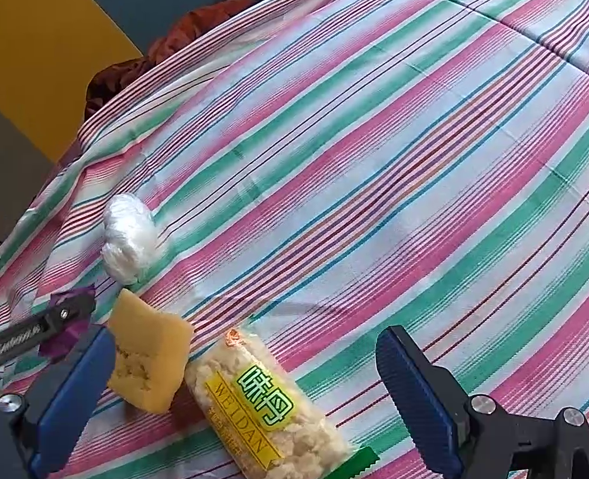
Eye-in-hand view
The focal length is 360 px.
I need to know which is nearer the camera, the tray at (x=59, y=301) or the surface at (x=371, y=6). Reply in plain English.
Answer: I can't spot any tray.
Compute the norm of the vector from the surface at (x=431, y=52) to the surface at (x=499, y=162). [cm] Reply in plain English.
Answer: The surface at (x=499, y=162) lies at a distance from the surface at (x=431, y=52) of about 11.6 centimetres.
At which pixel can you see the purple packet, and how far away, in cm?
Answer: (x=62, y=335), 21.3 centimetres
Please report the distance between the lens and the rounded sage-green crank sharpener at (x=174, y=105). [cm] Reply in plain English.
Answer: I don't see the rounded sage-green crank sharpener anywhere in the frame.
